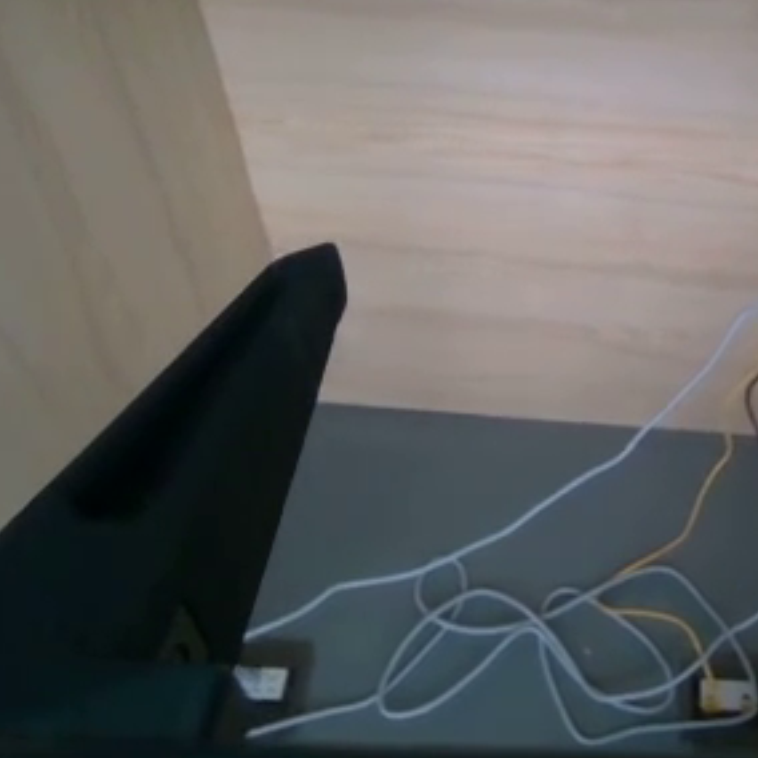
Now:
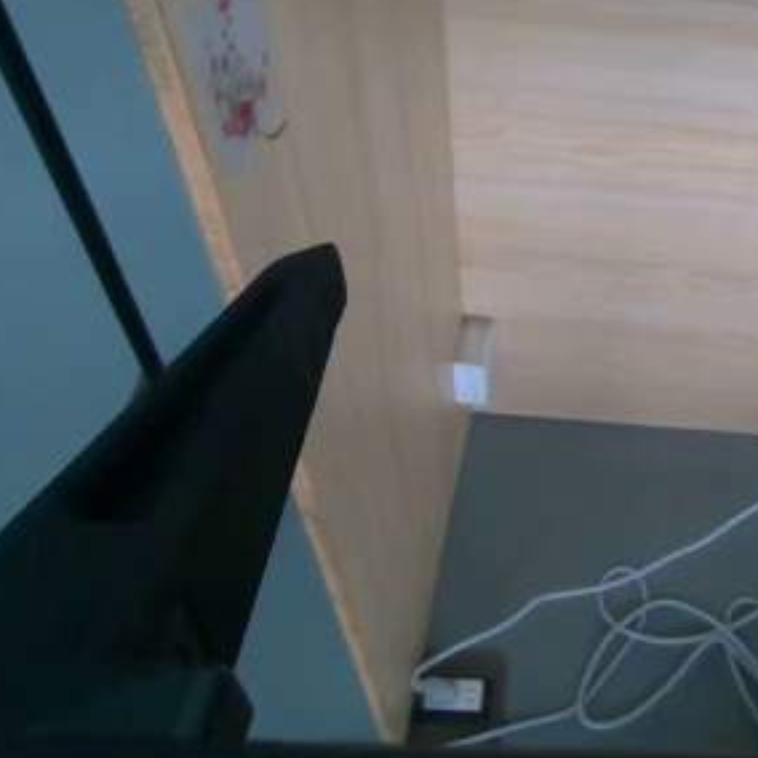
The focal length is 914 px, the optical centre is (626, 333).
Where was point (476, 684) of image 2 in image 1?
[280, 673]
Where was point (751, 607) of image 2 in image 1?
[570, 597]
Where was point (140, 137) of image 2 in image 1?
hidden
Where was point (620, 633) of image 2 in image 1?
[432, 623]
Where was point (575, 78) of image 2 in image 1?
[342, 64]
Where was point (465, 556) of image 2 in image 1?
[289, 543]
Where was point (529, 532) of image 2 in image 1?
[357, 520]
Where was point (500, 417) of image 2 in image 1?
[345, 406]
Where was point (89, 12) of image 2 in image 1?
hidden
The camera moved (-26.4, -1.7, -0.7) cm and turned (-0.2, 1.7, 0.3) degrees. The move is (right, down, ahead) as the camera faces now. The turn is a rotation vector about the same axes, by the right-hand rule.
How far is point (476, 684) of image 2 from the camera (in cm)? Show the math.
In image 1: (280, 673)
Lens distortion: small
With the camera's turn undone = (280, 673) rotated by (0.2, -1.7, -0.3) degrees = (251, 675)
Disparity in x = 251 - 476 = -225 px
Pixels from centre = 251 - 626 = -375 px
Depth = (focal length · move right - pixels from centre · move ahead) / disparity = (914 · (-26.4) - (-375) · (-0.7)) / (-225) = (-24129.6 - 262.5) / (-225) = -24392.1 / (-225) = 108.4 cm
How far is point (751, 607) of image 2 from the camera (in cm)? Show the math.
In image 1: (570, 597)
Lens distortion: small
With the camera's turn undone = (570, 597) rotated by (0.2, -1.7, -0.3) degrees = (544, 594)
Disparity in x = 544 - 751 = -207 px
Pixels from centre = 544 - 626 = -82 px
Depth = (focal length · move right - pixels from centre · move ahead) / disparity = (914 · (-26.4) - (-82) · (-0.7)) / (-207) = (-24129.6 - 57.4) / (-207) = -24187 / (-207) = 116.8 cm
